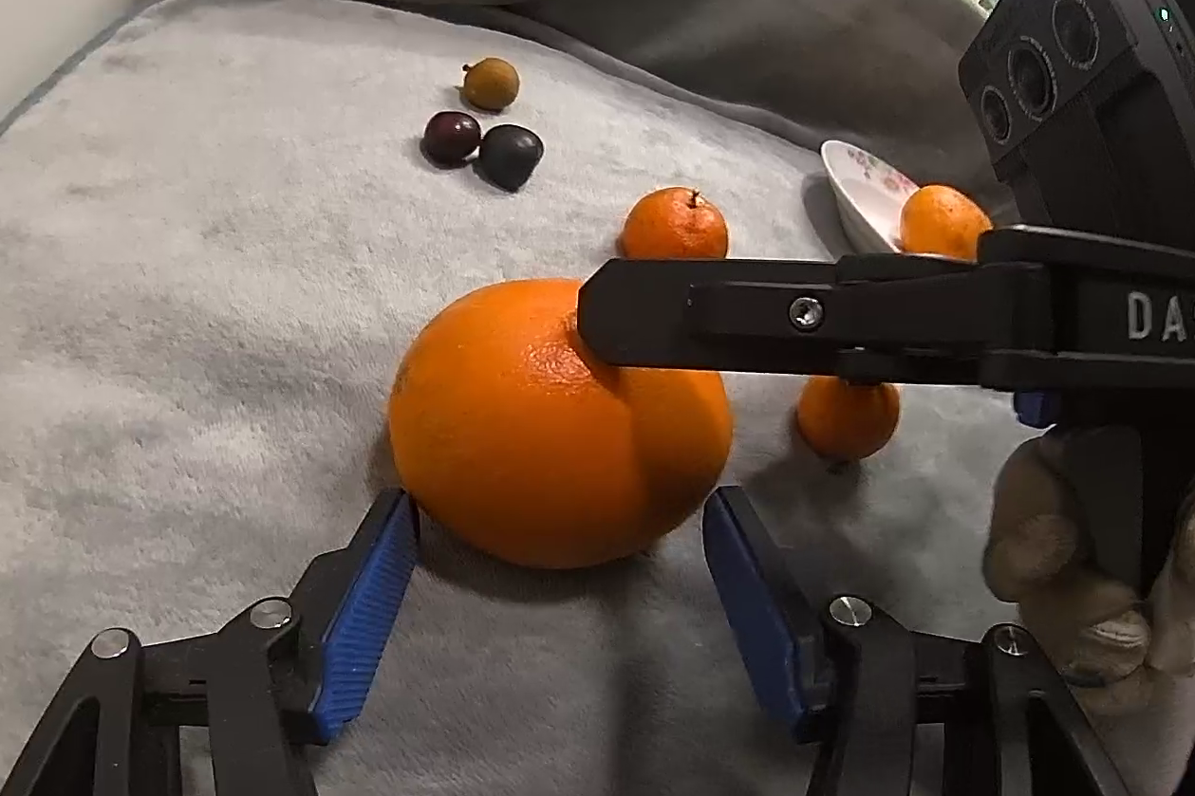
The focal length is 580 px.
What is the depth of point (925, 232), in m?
0.319
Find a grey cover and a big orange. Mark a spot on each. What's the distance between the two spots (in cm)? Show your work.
Grey cover: pixel (102, 398), depth ≈ 10.9 cm
Big orange: pixel (556, 459), depth ≈ 10.2 cm
Gap across the image ≈ 11.1 cm
Depth gap = 10.9 − 10.2 = 0.7 cm
Total distance = √(gap across the image² + depth gap²) = √(11.1² + 0.7²) = 11.1 cm
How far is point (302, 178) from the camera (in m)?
0.187
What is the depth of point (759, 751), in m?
0.111
